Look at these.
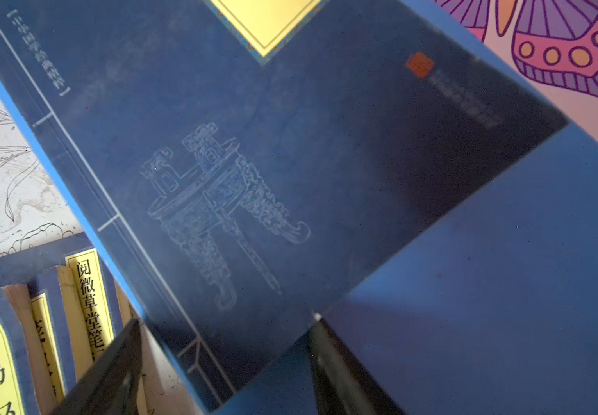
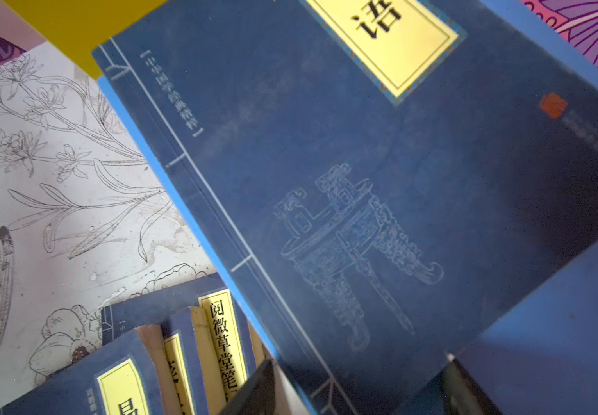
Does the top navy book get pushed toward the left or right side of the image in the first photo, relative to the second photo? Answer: left
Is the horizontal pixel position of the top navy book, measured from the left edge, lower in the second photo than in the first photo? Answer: no
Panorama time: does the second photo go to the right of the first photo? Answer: no
